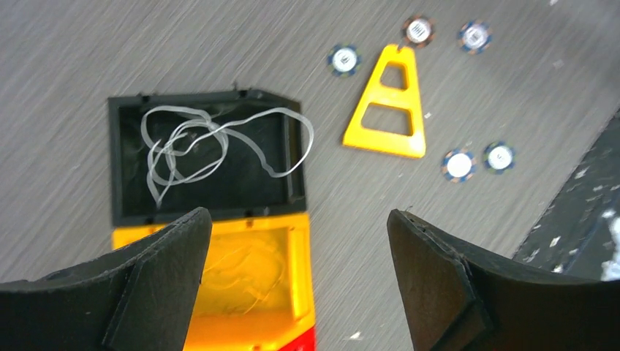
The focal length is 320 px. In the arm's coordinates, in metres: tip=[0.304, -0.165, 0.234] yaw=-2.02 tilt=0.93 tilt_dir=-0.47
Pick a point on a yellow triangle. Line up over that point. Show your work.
Yellow triangle: pixel (382, 95)
Where the gripper would land: (300, 204)
Gap right in the image: about 0.094 m
Gap up in the image: about 0.125 m
Image right, in the arm's axes = (cos(yaw), sin(yaw)) = (cos(-2.02), sin(-2.02)) = (-0.434, -0.901)
Image up, in the arm's axes = (-sin(yaw), cos(yaw)) = (0.901, -0.434)
Move = gap right * image right + gap up * image up = 0.094 * (-0.434, -0.901) + 0.125 * (0.901, -0.434) = (0.072, -0.139) m
Goal = tip + move = (0.304, -0.165) + (0.072, -0.139) = (0.376, -0.304) m
Length of the move = sqrt(0.072^2 + (-0.139)^2) = 0.157 m
Lined up before moving (within 0.02 m)? 0.157 >= 0.02, so no
